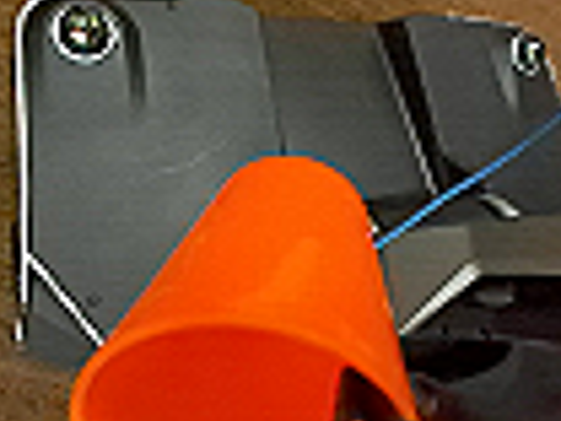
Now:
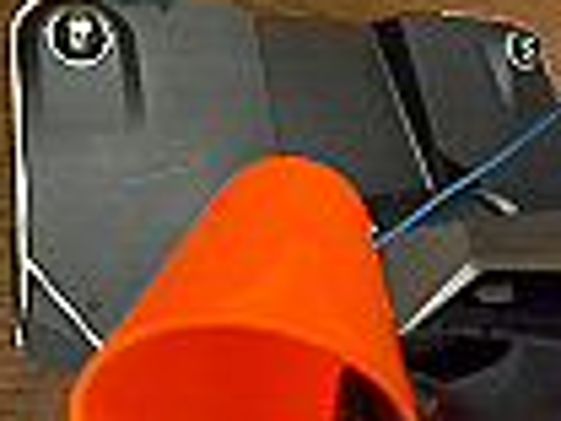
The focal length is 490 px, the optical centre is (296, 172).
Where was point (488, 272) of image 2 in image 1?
on the gripper
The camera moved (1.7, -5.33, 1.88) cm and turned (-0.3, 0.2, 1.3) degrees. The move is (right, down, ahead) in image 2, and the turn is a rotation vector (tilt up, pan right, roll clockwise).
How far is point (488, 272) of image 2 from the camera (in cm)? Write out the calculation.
Match in image 1: it moves with the camera, so can't triangulate
Estimated depth ≈ 29.5 cm
